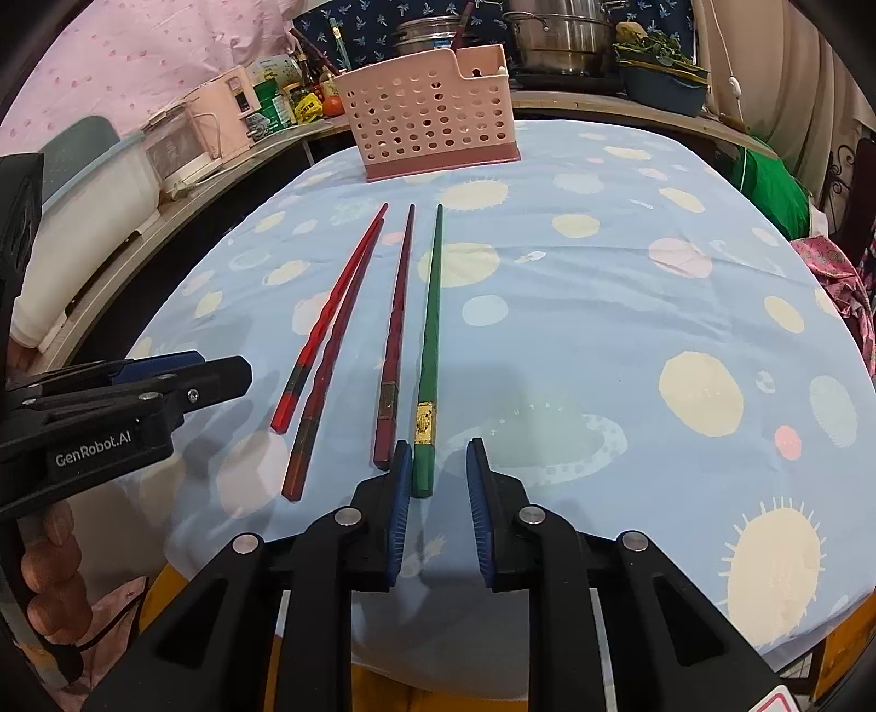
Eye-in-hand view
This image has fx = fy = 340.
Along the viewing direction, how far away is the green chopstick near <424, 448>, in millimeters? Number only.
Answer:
133
